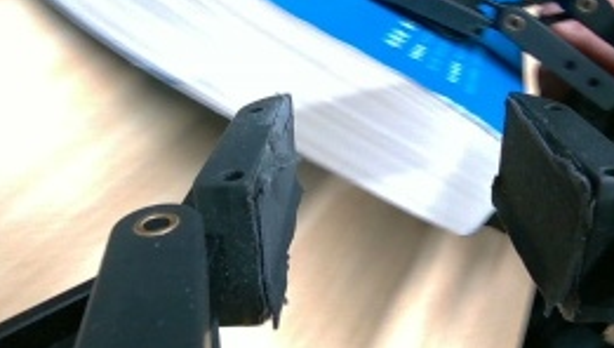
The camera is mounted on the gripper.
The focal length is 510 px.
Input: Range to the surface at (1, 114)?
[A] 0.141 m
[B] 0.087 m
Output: [A] 0.141 m
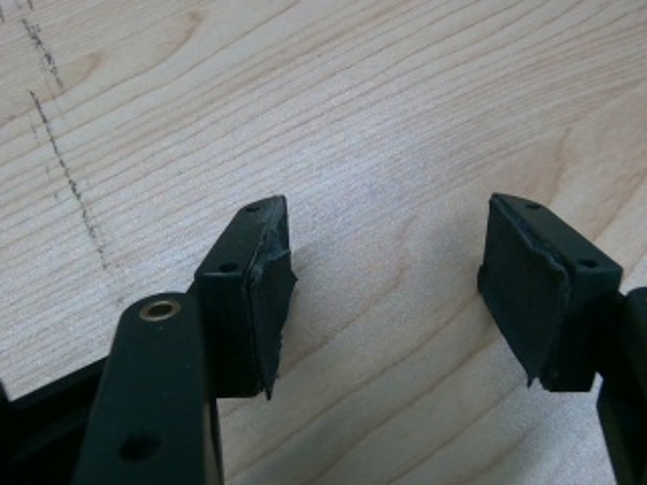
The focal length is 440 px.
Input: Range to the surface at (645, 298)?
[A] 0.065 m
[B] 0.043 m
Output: [A] 0.065 m
